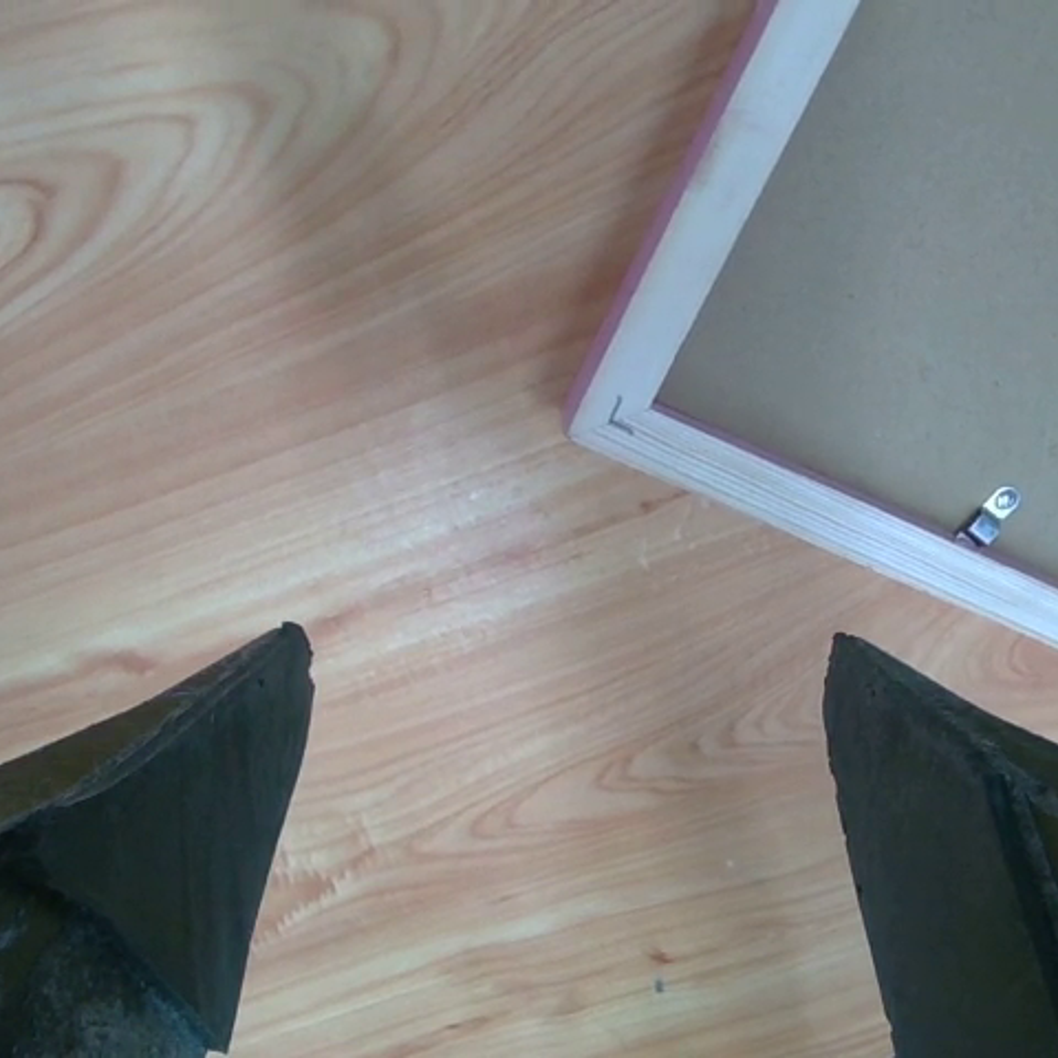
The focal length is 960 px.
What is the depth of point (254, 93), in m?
0.206
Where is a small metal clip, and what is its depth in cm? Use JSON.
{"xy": [979, 527], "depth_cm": 26.3}
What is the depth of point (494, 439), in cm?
24.4
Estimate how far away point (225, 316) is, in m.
0.226
